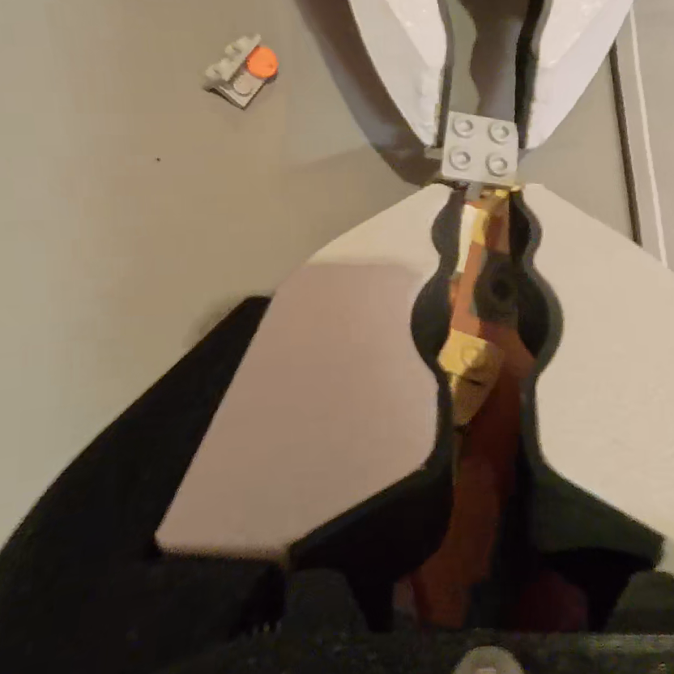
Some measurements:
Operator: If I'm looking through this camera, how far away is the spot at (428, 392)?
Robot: 81 millimetres
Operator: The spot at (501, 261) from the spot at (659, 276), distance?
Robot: 47 millimetres
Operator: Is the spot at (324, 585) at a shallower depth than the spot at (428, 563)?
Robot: Yes
